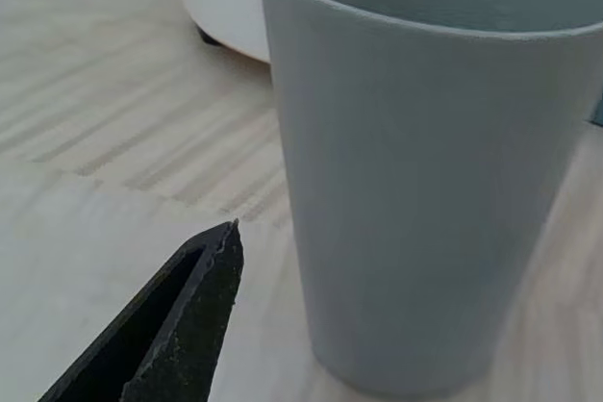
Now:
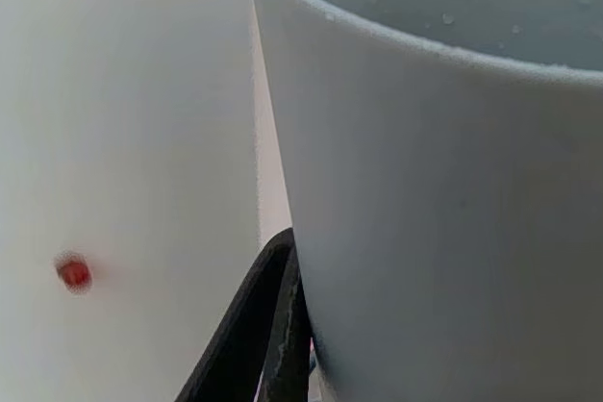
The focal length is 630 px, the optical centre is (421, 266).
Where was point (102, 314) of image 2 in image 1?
out of view
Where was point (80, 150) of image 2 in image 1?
out of view
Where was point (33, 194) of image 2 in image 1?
out of view
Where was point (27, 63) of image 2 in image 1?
out of view
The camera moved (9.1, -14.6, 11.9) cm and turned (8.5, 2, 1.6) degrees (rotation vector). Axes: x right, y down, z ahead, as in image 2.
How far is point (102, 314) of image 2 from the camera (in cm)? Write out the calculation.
Match in image 1: out of view, so can't triangulate
Estimated depth ≈ 15.2 cm
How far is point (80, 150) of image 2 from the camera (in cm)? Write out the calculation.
Match in image 1: out of view, so can't triangulate
Estimated depth ≈ 13.1 cm
